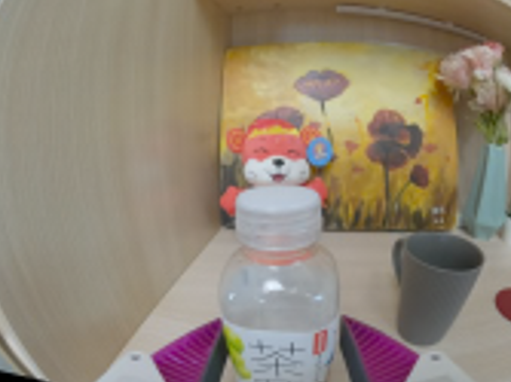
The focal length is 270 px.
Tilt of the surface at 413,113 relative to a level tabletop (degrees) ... 77
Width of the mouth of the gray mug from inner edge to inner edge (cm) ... 8
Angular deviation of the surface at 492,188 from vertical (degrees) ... 4
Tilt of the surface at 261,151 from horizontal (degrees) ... 58
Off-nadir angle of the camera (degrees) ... 76
